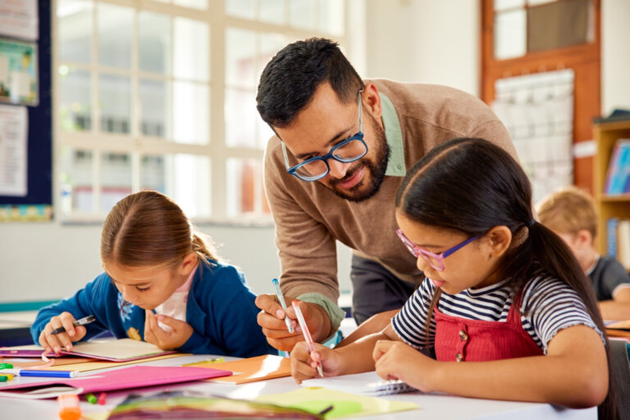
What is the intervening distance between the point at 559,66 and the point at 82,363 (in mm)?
4341

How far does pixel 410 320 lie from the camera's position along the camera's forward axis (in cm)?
133

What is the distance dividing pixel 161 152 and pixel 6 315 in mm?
1813

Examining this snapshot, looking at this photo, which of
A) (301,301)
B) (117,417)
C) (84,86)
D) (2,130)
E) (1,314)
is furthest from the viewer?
(84,86)

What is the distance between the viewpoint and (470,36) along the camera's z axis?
5461 millimetres

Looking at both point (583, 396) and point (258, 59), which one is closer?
point (583, 396)

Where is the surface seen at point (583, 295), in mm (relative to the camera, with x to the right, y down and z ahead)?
(404, 129, 1080)

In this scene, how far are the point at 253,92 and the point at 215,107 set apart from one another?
45 centimetres

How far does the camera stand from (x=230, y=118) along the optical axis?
5168mm

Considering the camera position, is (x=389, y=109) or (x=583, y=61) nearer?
(x=389, y=109)

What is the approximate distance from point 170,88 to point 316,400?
414 centimetres

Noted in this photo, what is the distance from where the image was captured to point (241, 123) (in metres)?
5.22

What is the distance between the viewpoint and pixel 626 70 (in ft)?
15.1

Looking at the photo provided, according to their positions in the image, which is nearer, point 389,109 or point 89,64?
point 389,109

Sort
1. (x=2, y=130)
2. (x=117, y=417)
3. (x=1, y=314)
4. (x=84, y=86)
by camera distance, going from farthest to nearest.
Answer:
1. (x=84, y=86)
2. (x=2, y=130)
3. (x=1, y=314)
4. (x=117, y=417)

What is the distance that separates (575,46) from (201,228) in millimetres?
2802

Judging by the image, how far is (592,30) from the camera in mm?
4801

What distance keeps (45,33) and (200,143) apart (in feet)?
4.06

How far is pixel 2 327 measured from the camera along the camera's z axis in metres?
2.20

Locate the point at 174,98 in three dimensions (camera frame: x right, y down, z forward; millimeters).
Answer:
(-946, -753, 4836)

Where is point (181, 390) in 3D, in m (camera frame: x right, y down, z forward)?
(-0.18, 0.25, 0.99)

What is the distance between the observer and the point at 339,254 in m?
4.96

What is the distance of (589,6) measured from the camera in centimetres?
478
